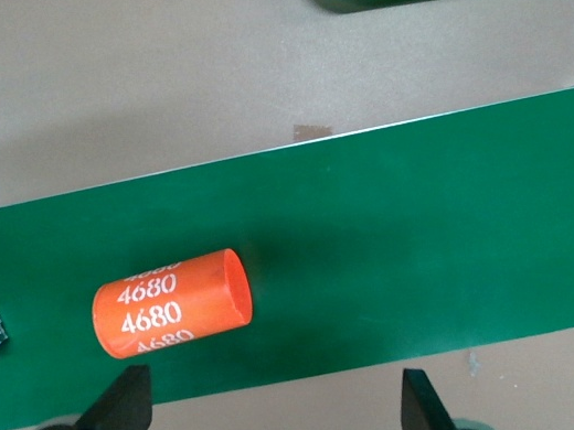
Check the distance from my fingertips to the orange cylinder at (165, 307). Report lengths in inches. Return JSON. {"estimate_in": 3.4}
